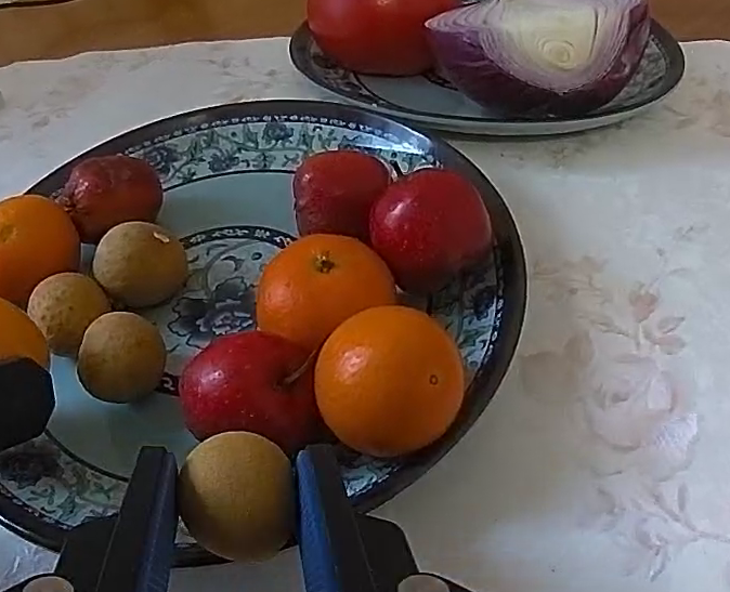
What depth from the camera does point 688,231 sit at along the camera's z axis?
0.667 feet

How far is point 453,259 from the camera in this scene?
0.165m

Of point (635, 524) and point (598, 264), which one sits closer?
point (635, 524)

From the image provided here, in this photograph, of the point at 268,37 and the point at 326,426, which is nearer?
the point at 326,426

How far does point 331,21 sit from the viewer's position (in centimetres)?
25.9

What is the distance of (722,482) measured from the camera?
14.3cm

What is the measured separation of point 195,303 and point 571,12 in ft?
0.504

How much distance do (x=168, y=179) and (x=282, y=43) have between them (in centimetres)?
13.9

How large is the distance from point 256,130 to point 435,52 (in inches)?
2.83

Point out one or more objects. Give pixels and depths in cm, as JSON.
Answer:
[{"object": "patterned ceramic plate", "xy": [496, 260], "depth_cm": 17.8}]

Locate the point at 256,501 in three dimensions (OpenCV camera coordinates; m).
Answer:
(-0.018, 0.035, 0.108)

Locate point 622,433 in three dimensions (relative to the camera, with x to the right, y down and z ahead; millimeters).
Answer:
(65, 34, 157)

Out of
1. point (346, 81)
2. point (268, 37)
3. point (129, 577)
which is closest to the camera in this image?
point (129, 577)

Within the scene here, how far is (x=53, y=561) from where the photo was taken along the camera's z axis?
141 mm

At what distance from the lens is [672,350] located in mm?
172

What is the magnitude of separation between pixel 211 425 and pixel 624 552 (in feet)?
0.319

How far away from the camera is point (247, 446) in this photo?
4.49 inches

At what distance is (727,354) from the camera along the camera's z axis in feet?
0.554
